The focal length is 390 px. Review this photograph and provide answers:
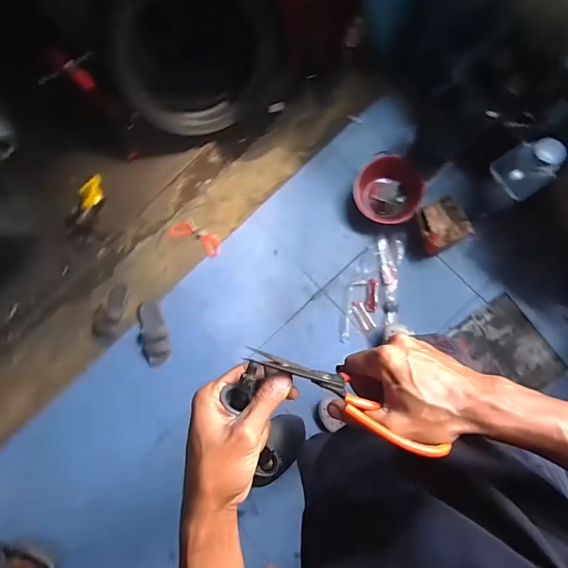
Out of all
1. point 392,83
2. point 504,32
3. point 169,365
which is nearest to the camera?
point 504,32

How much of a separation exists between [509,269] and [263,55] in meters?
1.249

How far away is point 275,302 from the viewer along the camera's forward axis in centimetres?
153.6

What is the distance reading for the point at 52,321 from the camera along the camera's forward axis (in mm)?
1607

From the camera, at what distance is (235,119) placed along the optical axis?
62.80 inches

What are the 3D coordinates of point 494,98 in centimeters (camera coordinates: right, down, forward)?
(69.9, -61.4, 127.8)

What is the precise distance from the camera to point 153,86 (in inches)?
55.85

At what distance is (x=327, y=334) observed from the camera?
1.492m

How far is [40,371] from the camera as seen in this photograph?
5.467 feet

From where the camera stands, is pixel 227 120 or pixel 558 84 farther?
pixel 227 120

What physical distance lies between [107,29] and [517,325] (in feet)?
5.702

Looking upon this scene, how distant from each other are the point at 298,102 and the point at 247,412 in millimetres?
1555

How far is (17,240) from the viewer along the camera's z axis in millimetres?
1614

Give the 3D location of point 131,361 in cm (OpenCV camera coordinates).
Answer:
(-62.6, 31.8, 158.5)

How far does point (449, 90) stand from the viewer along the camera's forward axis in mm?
1311

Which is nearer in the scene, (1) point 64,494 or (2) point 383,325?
(2) point 383,325

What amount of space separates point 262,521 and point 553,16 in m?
1.949

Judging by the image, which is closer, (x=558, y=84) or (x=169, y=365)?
(x=558, y=84)

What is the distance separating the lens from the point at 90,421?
1.662 meters

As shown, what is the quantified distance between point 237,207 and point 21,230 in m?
0.896

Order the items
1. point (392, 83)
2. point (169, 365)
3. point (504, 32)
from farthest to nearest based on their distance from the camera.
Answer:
point (169, 365)
point (392, 83)
point (504, 32)

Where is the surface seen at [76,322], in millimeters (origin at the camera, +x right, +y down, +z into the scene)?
(-860, 161, 1598)

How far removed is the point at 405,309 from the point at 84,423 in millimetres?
1429
